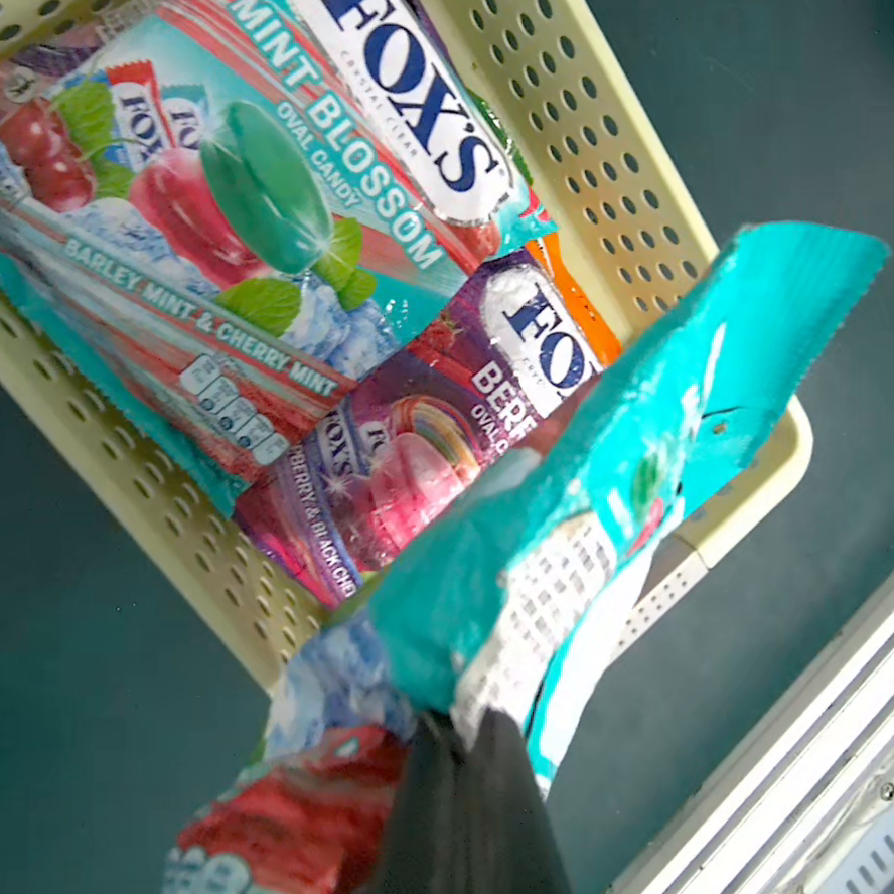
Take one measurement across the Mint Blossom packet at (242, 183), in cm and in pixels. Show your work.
True size ≈ 14.9 cm
Edge pixels: (58, 345), (420, 28)
Size in pixels = √((420 − 58)² + (345 − 28)²) = 481 px
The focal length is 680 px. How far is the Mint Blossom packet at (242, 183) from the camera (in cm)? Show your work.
Depth = focal length × true size / size in pixels = 680 × 14.9 / 481 = 21.1 cm
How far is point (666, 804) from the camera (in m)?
0.363
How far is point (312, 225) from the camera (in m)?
0.226
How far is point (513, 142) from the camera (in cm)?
29.5
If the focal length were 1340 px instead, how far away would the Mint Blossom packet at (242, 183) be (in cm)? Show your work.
Depth = focal length × true size / size in pixels = 1340 × 14.9 / 481 = 41.5 cm
